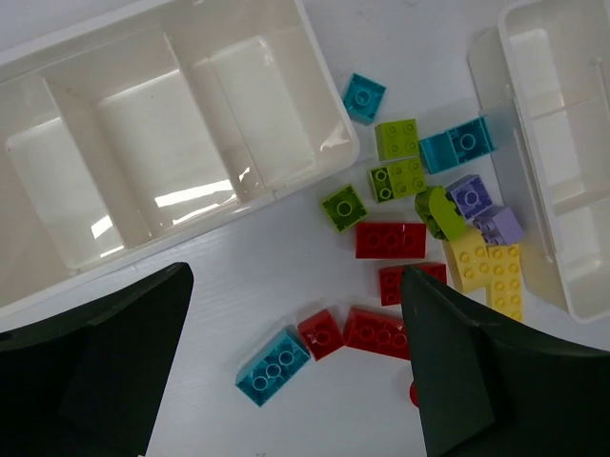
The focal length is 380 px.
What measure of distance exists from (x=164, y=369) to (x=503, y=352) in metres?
0.10

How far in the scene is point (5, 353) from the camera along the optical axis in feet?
0.20

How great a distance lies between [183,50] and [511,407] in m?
0.31

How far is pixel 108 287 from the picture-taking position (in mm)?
325

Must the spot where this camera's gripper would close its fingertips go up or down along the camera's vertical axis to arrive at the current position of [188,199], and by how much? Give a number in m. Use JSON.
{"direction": "up", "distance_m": 0.045}

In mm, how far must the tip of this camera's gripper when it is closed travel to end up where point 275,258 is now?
194

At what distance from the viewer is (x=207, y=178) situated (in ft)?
1.07

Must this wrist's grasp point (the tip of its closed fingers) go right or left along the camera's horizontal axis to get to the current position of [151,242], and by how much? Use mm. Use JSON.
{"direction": "left", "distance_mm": 99}

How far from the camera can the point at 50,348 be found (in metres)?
0.07

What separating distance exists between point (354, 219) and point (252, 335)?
0.14m

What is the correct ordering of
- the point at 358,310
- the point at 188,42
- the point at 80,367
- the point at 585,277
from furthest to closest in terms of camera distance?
the point at 585,277 > the point at 358,310 > the point at 188,42 > the point at 80,367

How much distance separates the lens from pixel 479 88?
0.34m

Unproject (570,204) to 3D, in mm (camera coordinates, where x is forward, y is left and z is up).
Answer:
(356, -255, 27)

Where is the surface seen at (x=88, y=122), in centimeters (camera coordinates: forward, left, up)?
(29.1, 17.0, 8.6)

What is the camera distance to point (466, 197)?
339 mm

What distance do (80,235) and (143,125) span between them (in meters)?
0.11

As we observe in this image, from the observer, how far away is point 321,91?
26.2 cm

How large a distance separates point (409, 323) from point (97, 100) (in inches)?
12.25

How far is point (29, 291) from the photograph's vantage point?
0.879ft

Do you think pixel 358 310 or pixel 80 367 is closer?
pixel 80 367

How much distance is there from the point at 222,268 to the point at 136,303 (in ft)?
0.77

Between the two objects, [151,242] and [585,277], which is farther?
[585,277]

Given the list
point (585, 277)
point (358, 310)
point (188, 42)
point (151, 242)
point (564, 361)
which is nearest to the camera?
point (564, 361)

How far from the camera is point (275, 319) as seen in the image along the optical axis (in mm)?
347

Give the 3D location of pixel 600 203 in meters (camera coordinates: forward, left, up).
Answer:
(0.361, -0.289, 0.028)

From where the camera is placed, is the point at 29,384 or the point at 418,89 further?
the point at 418,89

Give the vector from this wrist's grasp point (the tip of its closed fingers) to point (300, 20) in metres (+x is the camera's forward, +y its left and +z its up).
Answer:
(0.093, -0.003, 0.155)
